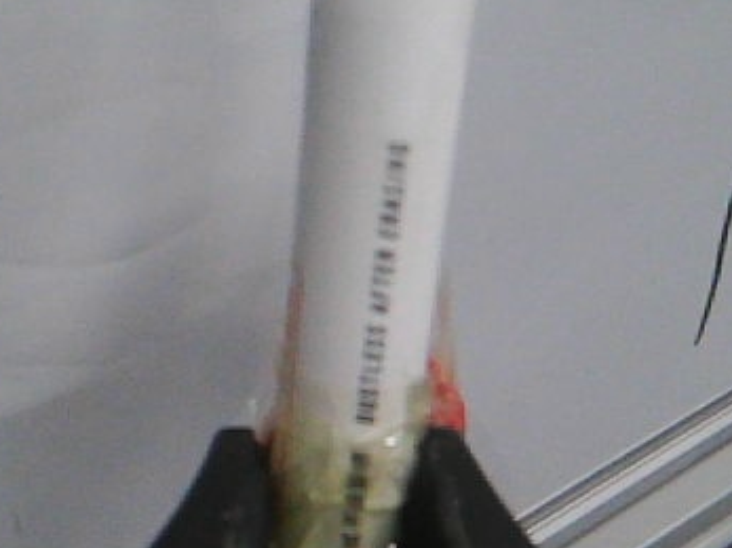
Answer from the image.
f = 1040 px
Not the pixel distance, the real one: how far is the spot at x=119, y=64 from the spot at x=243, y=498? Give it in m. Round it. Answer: 0.06
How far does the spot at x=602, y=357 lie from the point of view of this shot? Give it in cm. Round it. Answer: 24
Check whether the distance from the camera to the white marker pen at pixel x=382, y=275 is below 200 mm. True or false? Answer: True.
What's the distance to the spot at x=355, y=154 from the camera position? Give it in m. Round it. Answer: 0.09
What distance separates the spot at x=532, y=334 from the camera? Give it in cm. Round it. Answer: 22
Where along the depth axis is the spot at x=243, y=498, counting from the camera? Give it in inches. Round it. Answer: 4
